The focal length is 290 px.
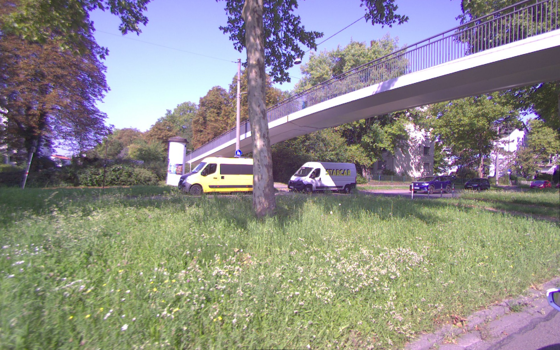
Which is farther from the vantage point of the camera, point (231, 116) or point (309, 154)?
point (231, 116)

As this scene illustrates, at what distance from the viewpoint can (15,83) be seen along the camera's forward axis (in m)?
18.6

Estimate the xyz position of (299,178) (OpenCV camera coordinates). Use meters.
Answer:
(1.37, 0.10, 22.09)

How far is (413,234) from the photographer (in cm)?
532

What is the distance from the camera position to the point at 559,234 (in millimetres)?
6131

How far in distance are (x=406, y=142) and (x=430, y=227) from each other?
36240mm

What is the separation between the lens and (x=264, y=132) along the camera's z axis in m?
5.54

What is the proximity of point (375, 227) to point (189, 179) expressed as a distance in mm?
14413

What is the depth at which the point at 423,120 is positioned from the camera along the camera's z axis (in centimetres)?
3638

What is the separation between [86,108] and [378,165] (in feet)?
134

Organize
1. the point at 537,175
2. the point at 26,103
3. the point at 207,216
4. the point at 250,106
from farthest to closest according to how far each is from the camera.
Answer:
the point at 537,175
the point at 26,103
the point at 250,106
the point at 207,216

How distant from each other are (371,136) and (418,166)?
62.6 ft

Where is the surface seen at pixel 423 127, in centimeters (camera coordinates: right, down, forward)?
(2099, -712, 4247)

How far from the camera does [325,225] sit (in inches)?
205

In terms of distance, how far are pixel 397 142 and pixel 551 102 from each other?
55.9ft

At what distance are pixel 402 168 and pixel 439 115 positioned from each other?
955 centimetres

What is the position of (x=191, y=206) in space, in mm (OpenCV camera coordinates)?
(-2168, 671, 6850)

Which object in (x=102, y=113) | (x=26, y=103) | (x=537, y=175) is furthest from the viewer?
(x=537, y=175)

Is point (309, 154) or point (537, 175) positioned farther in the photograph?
point (537, 175)

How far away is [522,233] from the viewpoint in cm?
619

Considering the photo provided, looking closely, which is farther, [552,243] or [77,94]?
[77,94]

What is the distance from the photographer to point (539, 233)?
20.3 feet

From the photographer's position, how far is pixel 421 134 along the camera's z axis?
49954mm
